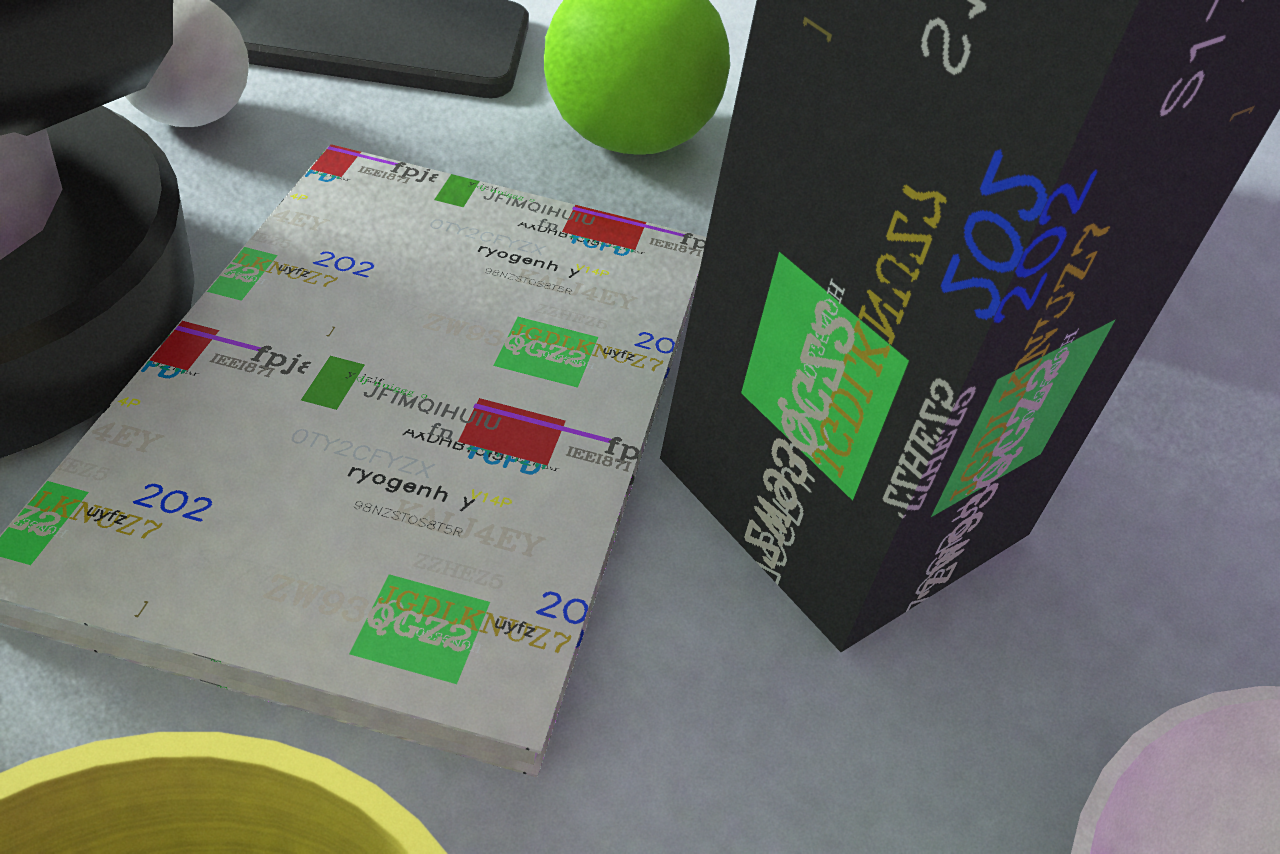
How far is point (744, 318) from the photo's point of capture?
25.2 cm

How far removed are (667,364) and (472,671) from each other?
11.1cm

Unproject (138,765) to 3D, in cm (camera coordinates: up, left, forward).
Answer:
(-3.7, 5.5, 12.4)

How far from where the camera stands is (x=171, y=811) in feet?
0.436

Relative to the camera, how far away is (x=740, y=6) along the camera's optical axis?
1.657 ft

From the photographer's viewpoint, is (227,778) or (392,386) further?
(392,386)

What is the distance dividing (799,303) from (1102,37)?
86mm

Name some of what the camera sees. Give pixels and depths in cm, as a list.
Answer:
- book [373, 460]: 27.6 cm
- phone [389, 40]: 42.6 cm

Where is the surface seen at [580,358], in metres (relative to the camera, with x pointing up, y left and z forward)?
(0.019, 0.016, 0.312)

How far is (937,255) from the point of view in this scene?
200 millimetres

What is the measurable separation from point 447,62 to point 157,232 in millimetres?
164

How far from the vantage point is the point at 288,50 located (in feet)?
1.352

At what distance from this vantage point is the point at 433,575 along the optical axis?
25.5cm

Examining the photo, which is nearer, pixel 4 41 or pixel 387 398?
pixel 4 41

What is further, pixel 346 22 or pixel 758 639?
pixel 346 22

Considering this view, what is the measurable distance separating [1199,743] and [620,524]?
0.136m

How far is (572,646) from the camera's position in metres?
0.246

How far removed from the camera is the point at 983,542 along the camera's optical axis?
0.280 m
